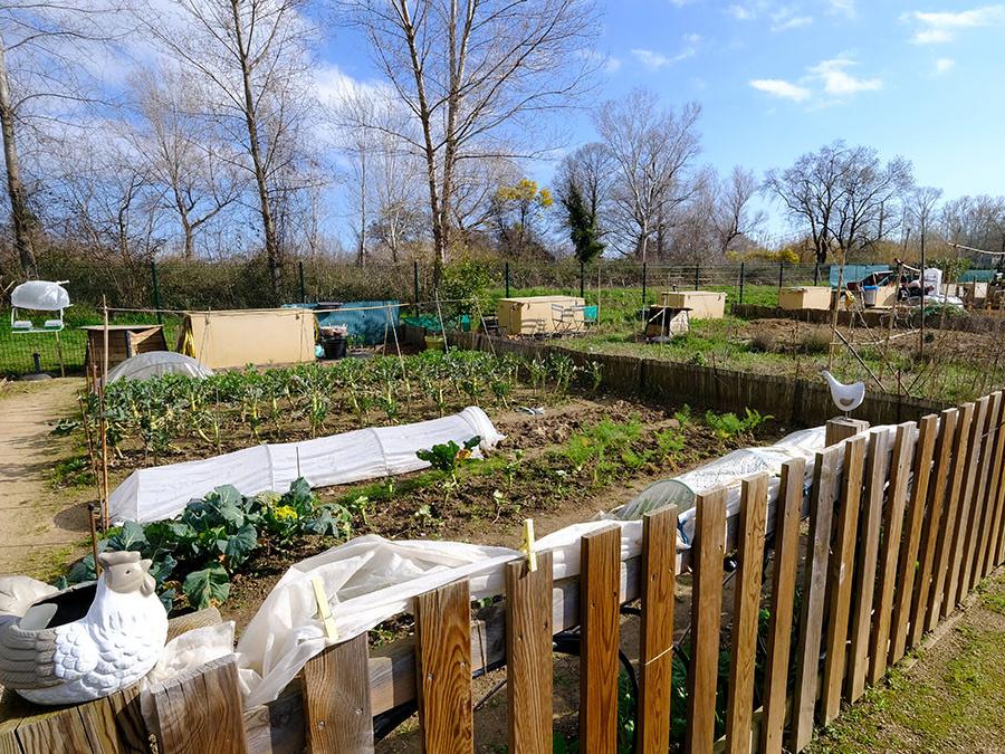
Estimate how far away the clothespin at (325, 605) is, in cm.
112.4
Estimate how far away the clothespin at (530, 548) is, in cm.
130.1
